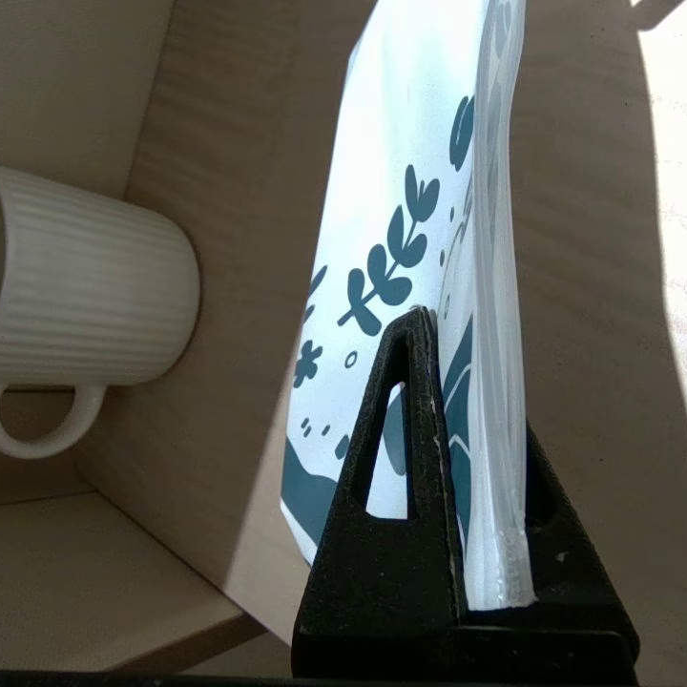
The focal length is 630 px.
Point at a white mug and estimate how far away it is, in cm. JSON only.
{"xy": [52, 287], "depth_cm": 25.1}
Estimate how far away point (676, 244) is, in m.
0.189
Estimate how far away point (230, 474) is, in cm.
29.7
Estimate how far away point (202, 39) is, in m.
0.314
